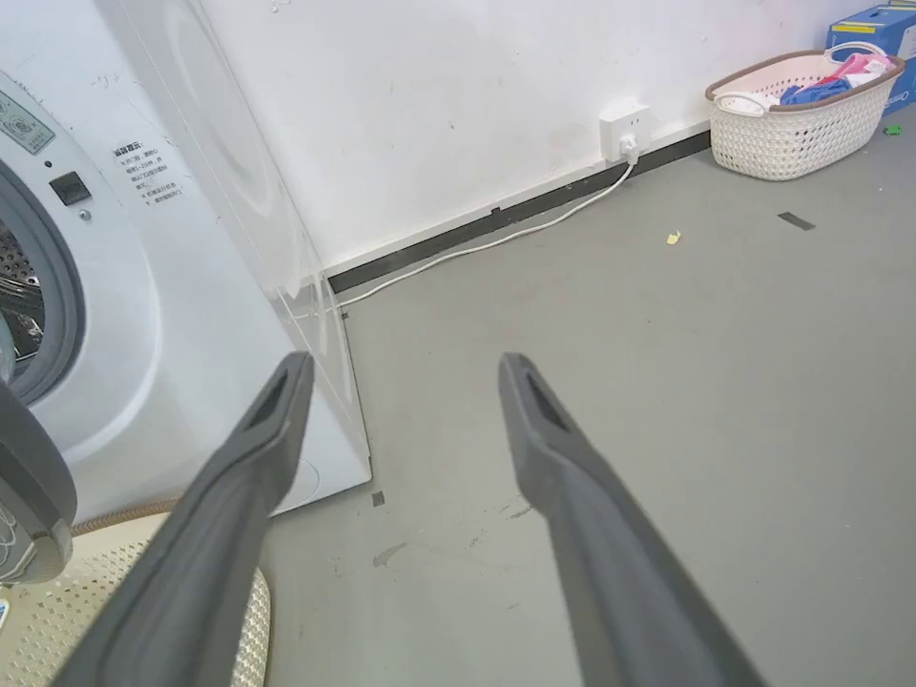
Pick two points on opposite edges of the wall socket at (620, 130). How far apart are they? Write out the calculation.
Real span ≈ 10.5 cm
Edges: (600, 130), (651, 130)
Apparent span = 651 − 600 = 51 px
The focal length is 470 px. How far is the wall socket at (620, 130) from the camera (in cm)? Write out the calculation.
Depth = focal length × real span ÷ apparent span = 470 × 10.5 ÷ 51 = 96.8 cm
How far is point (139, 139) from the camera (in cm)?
34.0
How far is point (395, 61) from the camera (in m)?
0.825
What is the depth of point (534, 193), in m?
1.006
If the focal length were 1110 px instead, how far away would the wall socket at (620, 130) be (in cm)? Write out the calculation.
Depth = focal length × real span ÷ apparent span = 1110 × 10.5 ÷ 51 = 228.5 cm
